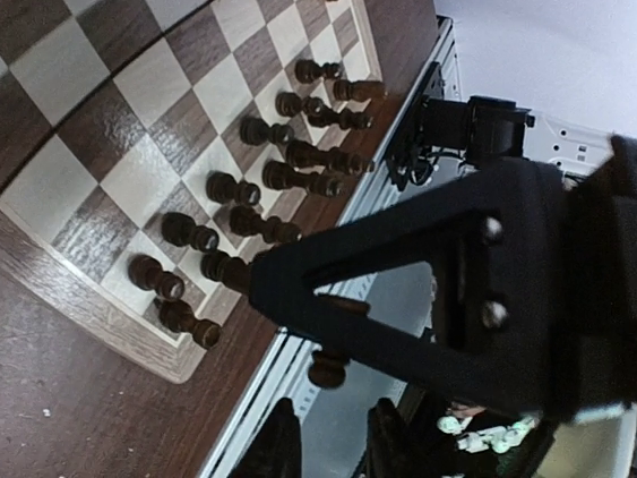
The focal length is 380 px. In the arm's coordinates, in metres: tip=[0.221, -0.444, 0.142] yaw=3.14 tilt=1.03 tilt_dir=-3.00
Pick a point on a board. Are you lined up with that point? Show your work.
Board: at (131, 158)
Going straight down, the gripper lands at: (121, 296)
Offset right in the picture ≈ 0.015 m
Offset up in the picture ≈ 0.059 m
Picture right, in the arm's axes = (cos(yaw), sin(yaw)) = (cos(3.14), sin(3.14)) = (-1.000, 0.002)
Picture up, in the arm's axes = (-sin(yaw), cos(yaw)) = (-0.002, -1.000)
Move = offset right · picture right + offset up · picture up = 0.015 · (-1.000, 0.002) + 0.059 · (-0.002, -1.000) = (-0.015, -0.059) m
Goal = tip + move = (0.221, -0.444) + (-0.015, -0.059) = (0.206, -0.503) m
Length of the move = √((-0.015)² + (-0.059)²) = 0.061 m
Lined up (within 0.02 m)? 0.061 ≥ 0.02, so no
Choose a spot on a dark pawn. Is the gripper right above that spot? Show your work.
Dark pawn: at (146, 273)
Going straight down, the gripper lands at: (121, 296)
Offset right in the picture ≈ 0.010 m
Offset up in the picture ≈ 0.011 m
Picture right, in the arm's axes = (cos(yaw), sin(yaw)) = (cos(3.14), sin(3.14)) = (-1.000, 0.002)
Picture up, in the arm's axes = (-sin(yaw), cos(yaw)) = (-0.002, -1.000)
Move = offset right · picture right + offset up · picture up = 0.010 · (-1.000, 0.002) + 0.011 · (-0.002, -1.000) = (-0.010, -0.011) m
Goal = tip + move = (0.221, -0.444) + (-0.010, -0.011) = (0.211, -0.455) m
Length of the move = √((-0.010)² + (-0.011)²) = 0.015 m
Lined up (within 0.02 m)? 0.015 < 0.02, so yes
